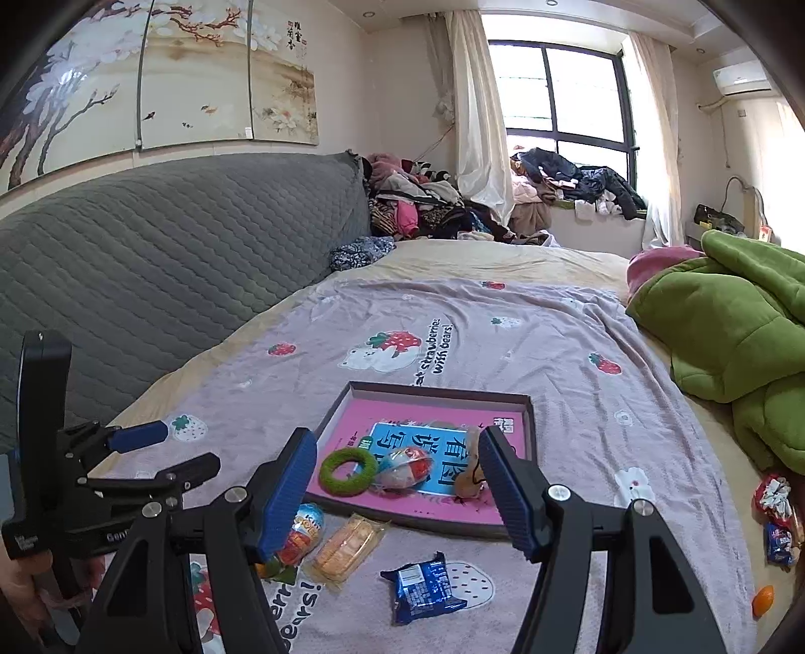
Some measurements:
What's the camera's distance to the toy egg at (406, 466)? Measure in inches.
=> 13.4 in
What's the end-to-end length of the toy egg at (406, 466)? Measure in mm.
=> 69 mm
